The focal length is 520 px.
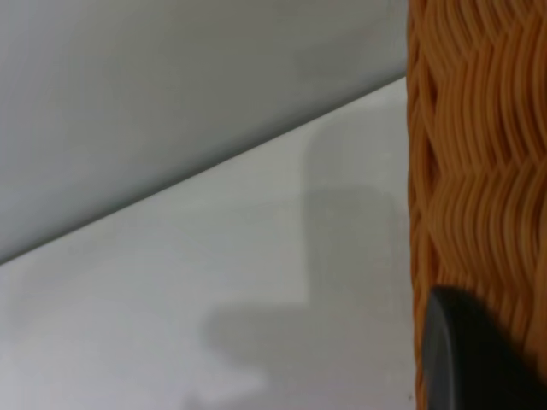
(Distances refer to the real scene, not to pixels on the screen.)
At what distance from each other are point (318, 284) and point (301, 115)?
136 mm

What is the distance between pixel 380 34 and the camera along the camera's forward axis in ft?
1.179

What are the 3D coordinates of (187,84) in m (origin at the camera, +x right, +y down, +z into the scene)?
(-0.058, -0.081, 0.332)

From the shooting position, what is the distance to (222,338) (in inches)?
12.95

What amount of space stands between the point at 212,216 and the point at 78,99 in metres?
0.112

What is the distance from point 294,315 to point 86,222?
186mm

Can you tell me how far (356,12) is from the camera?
0.333 meters

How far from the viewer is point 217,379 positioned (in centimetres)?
32.1

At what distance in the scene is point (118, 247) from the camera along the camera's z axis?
0.358 metres

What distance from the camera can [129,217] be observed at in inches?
14.47

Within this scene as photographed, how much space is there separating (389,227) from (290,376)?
115 millimetres

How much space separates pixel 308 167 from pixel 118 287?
0.152 m

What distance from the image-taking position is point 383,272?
33.7 centimetres

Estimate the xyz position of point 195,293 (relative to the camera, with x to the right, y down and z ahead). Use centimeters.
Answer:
(-5.5, 5.4, 34.1)

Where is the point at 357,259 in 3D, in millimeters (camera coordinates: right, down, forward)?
(51, 31, 341)

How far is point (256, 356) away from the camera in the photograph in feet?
1.063

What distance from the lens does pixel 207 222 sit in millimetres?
359

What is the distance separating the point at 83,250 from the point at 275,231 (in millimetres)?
133
